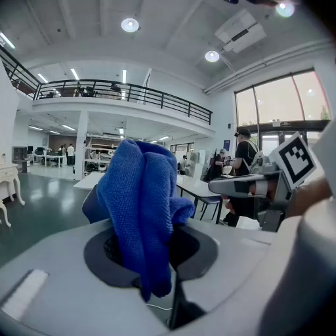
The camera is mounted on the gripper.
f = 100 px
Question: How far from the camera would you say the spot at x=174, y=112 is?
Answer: 3.49 m.

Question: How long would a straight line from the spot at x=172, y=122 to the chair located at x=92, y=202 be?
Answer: 3.68 m.

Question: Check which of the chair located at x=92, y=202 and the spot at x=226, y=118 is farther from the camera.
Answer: The spot at x=226, y=118.

